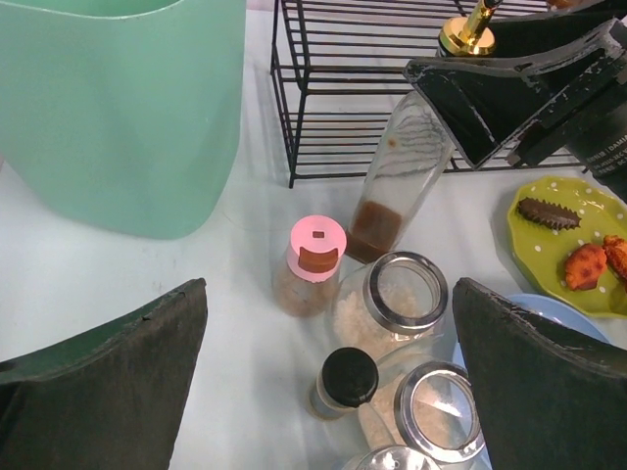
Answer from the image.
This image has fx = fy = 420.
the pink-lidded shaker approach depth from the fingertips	120 millimetres
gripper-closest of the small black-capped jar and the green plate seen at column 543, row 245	the small black-capped jar
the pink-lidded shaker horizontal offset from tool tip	left by 22 millimetres
